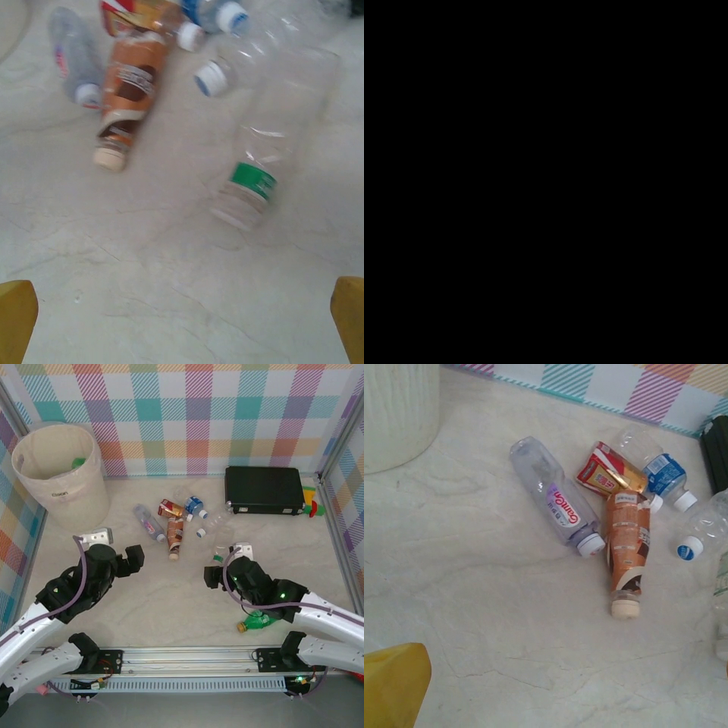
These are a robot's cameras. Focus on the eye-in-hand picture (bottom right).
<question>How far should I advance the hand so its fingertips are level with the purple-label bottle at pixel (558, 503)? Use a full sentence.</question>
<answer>The approach-axis offset between the TCP and the purple-label bottle at pixel (558, 503) is 0.282 metres.</answer>
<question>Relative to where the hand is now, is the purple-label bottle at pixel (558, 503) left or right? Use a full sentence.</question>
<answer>To center on the purple-label bottle at pixel (558, 503), the arm must translate left.</answer>
